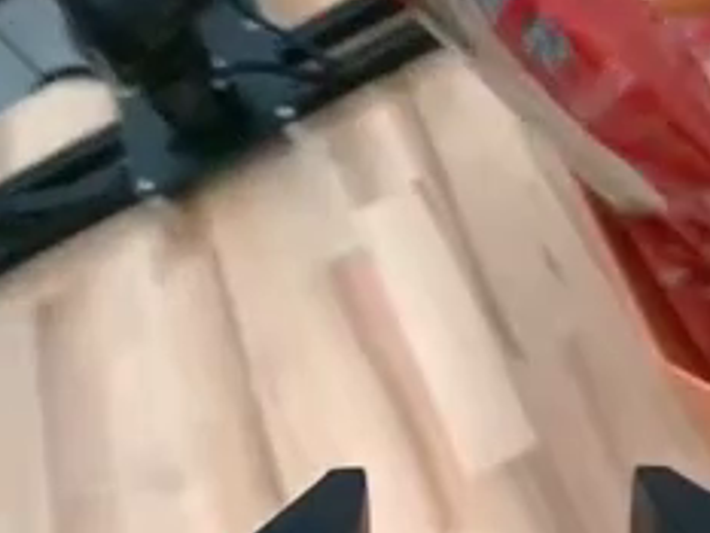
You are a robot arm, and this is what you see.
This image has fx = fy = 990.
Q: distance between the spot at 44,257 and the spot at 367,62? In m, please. Looks like 0.266 m.
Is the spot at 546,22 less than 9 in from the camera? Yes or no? no
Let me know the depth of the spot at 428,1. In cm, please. Roughly 34.6 cm from the viewpoint.
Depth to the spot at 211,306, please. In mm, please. About 628 mm.
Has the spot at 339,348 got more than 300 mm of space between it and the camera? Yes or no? yes
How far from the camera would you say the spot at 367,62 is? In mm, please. It's roughly 689 mm from the lens.
